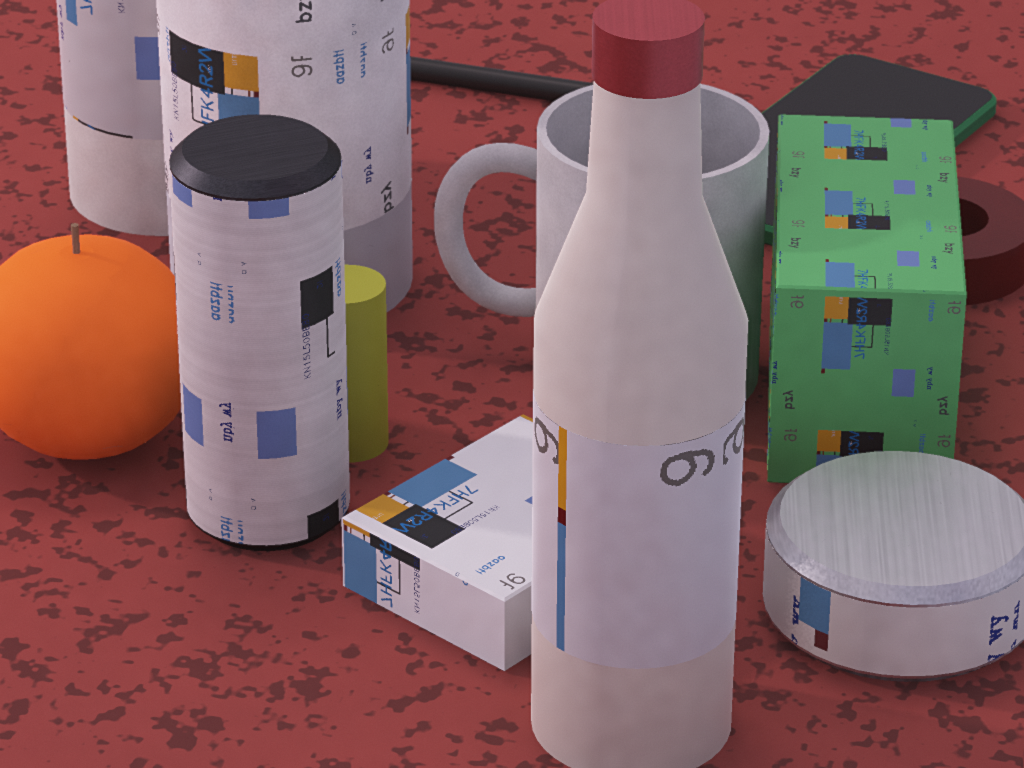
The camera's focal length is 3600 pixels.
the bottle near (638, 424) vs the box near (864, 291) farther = box
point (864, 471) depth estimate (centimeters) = 113.2
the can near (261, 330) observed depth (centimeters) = 110.9
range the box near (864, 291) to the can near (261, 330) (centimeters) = 19.5
